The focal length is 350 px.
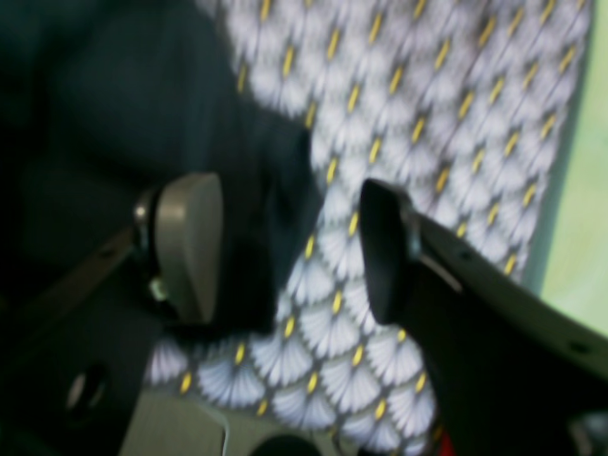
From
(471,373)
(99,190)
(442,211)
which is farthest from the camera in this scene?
(442,211)

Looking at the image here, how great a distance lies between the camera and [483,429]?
6.7 centimetres

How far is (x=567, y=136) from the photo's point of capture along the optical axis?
21.8 cm

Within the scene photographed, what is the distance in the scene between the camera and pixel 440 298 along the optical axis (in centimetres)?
7.6

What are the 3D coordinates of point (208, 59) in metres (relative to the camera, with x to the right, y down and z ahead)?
(-0.044, -0.078, 0.158)

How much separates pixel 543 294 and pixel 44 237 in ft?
0.834

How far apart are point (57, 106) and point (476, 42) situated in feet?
0.717

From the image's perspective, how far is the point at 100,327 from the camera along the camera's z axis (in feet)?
0.213

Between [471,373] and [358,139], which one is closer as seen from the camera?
[471,373]

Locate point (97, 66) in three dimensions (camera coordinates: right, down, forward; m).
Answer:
(-0.089, -0.070, 0.145)

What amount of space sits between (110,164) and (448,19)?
0.638ft

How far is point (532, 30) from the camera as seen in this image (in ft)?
0.703

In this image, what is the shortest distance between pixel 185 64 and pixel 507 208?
0.613ft

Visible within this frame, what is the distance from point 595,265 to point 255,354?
21.2cm

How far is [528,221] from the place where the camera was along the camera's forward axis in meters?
0.206

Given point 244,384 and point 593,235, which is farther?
point 593,235

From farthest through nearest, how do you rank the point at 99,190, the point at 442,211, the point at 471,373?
the point at 442,211 → the point at 99,190 → the point at 471,373

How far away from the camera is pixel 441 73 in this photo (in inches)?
7.67

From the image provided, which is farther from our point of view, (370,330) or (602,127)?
(602,127)

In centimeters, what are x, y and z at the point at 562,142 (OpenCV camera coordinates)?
(15.6, -5.2, 21.7)

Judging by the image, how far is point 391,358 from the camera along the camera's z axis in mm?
177

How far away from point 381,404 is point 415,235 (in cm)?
12.7

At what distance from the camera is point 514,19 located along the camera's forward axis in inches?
8.31
